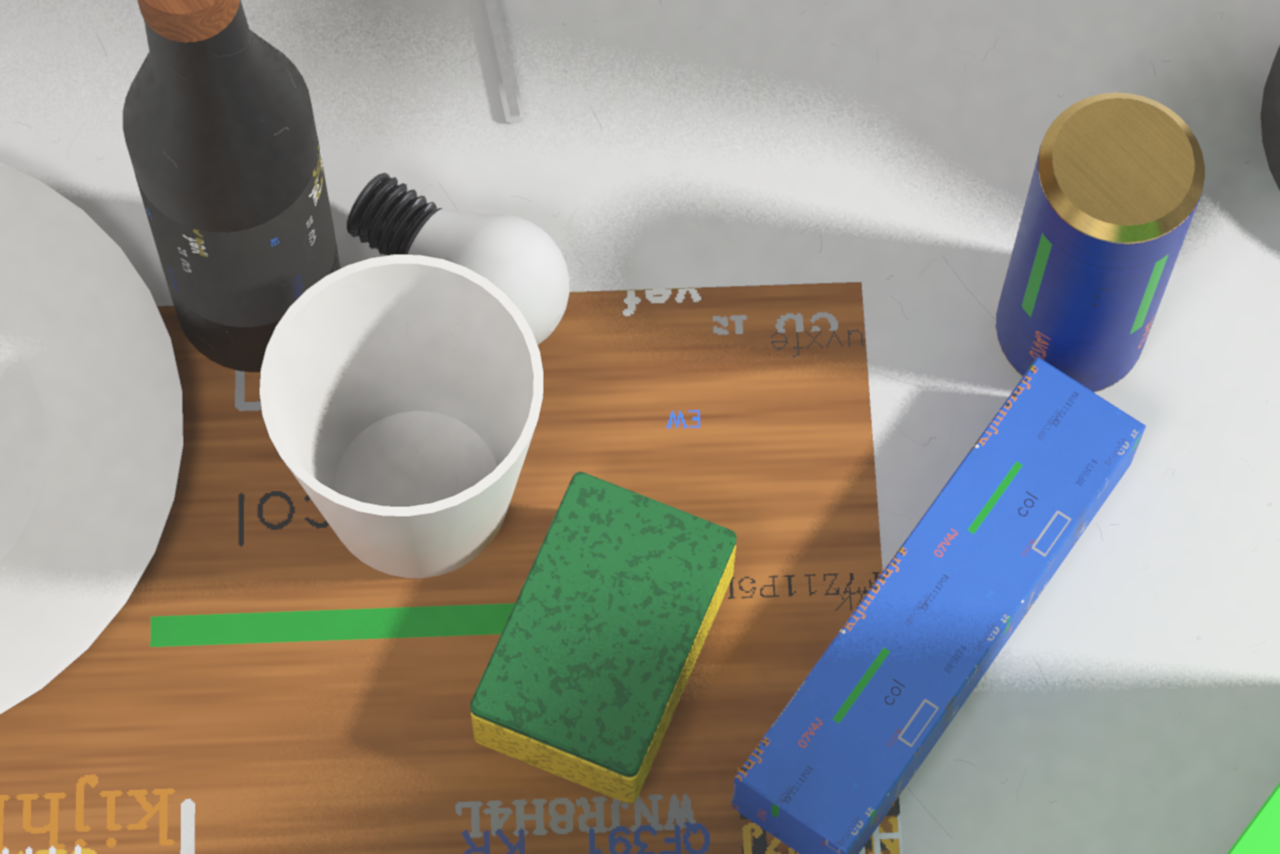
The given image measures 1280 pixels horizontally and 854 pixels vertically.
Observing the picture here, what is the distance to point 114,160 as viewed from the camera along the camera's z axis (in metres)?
1.205

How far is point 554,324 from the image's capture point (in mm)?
1155

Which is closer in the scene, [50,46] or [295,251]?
[295,251]

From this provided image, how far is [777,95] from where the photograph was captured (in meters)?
1.217

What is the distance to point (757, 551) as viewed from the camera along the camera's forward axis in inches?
45.31

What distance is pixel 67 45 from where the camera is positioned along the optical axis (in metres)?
1.222

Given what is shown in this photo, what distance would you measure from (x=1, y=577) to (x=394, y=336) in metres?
0.159

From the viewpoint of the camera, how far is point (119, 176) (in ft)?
3.945

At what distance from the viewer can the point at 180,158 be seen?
1.034 m

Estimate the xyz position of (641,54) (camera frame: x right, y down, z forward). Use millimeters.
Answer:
(1, -136, 1223)

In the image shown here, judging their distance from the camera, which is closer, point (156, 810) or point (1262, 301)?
point (156, 810)

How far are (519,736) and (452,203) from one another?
0.212 m

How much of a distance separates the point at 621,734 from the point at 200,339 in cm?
21.0

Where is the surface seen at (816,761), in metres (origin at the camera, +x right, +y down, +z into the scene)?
(0.057, 0.108, 1.084)

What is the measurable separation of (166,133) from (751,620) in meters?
0.266

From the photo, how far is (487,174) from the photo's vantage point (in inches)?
47.40

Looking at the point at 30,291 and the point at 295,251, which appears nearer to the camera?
the point at 295,251

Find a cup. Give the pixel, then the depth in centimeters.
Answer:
(405, 408), 116.2 centimeters

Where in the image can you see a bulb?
[468,245]
